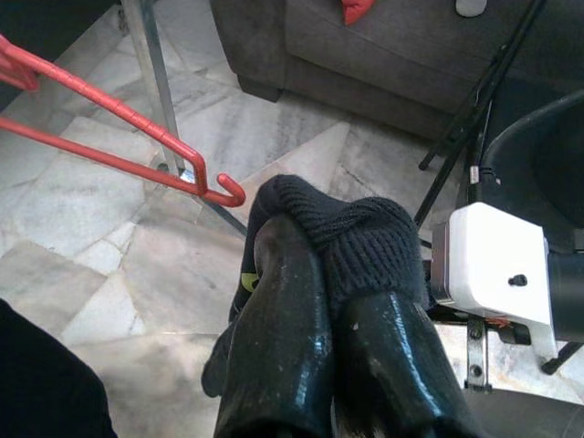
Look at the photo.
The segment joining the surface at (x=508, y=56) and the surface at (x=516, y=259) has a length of 53.9 cm.
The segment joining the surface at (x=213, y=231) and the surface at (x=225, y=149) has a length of 25.6 cm.
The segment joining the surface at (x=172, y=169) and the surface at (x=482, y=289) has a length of 55.3 cm.
